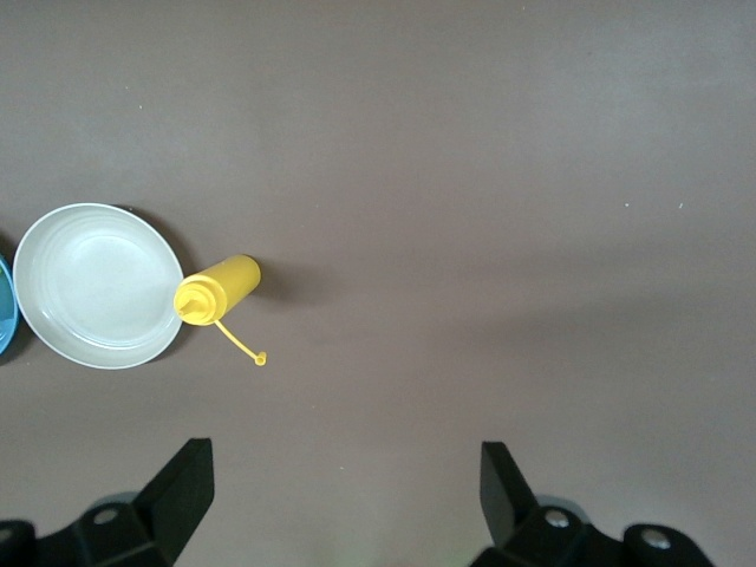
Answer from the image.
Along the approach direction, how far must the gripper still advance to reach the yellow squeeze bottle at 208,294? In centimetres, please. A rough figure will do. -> 25 centimetres
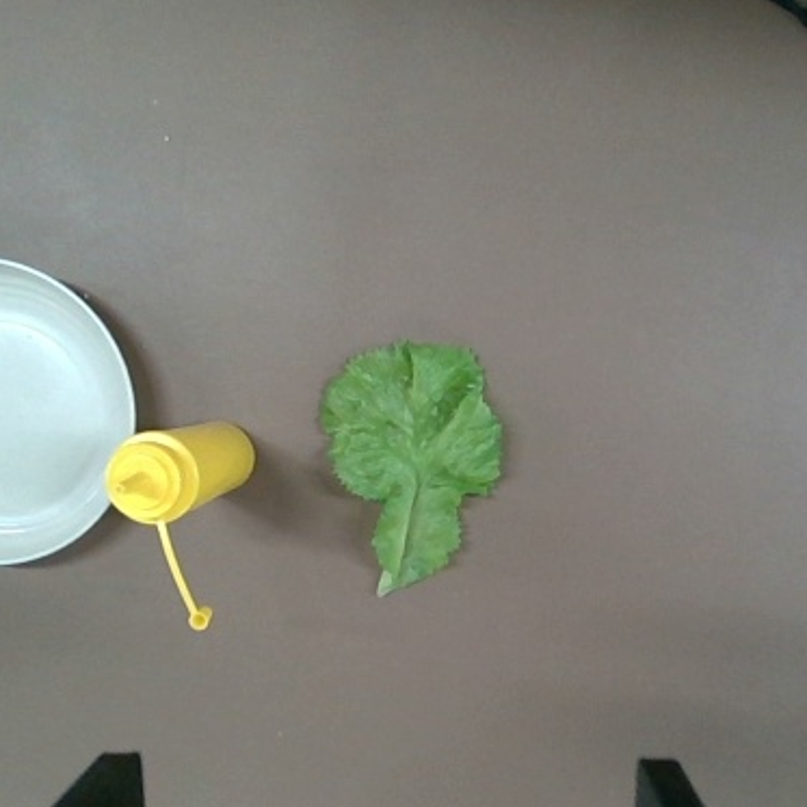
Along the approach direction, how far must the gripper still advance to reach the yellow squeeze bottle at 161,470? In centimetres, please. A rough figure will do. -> 26 centimetres
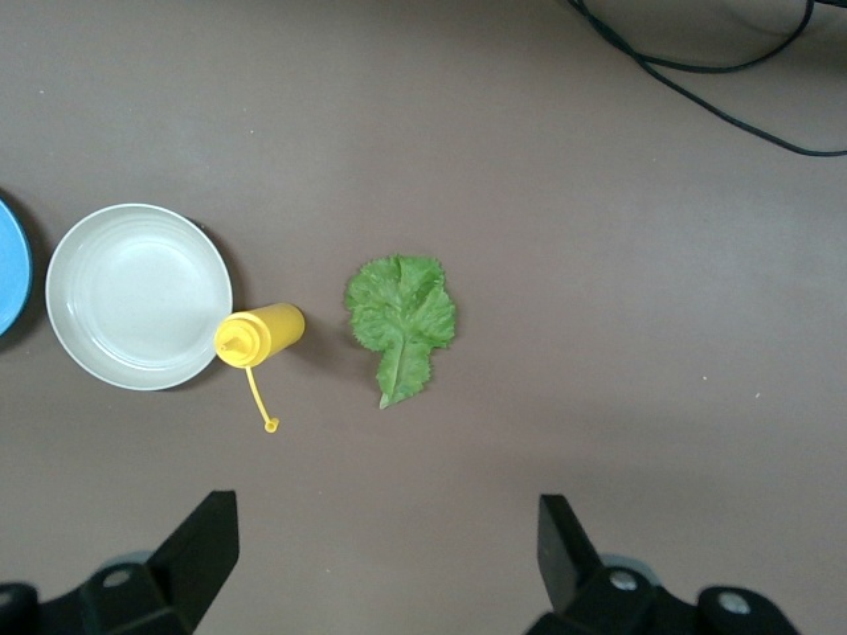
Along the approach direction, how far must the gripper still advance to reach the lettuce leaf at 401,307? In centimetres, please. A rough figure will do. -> 40 centimetres
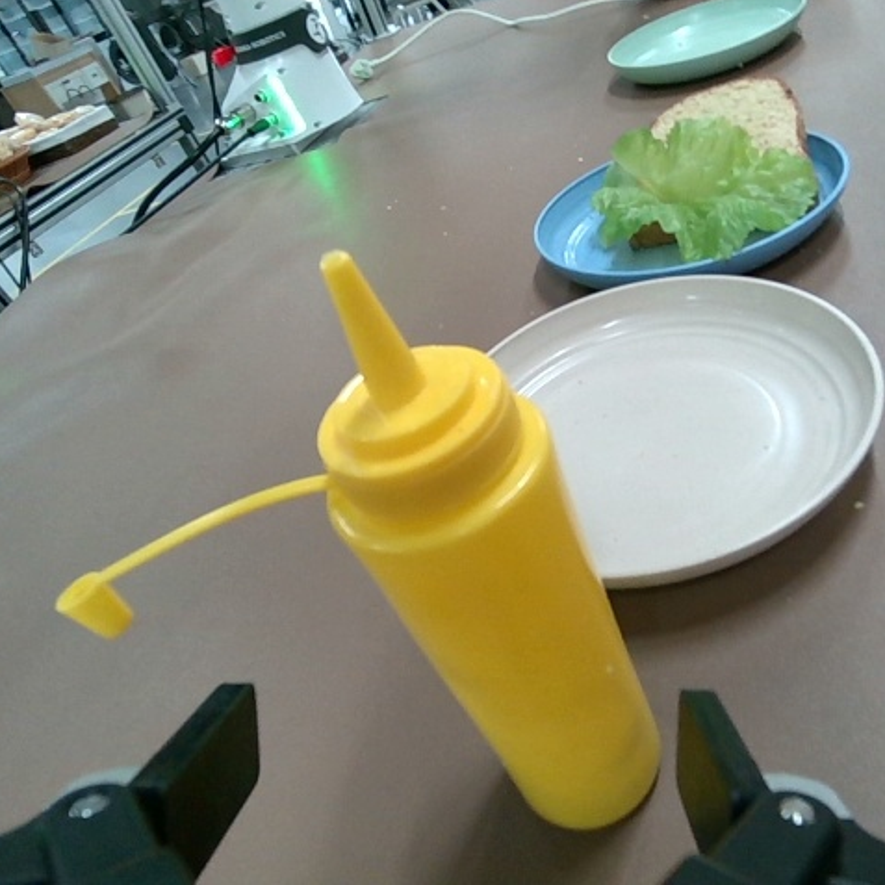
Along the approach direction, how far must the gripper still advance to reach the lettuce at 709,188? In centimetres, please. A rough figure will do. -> 29 centimetres
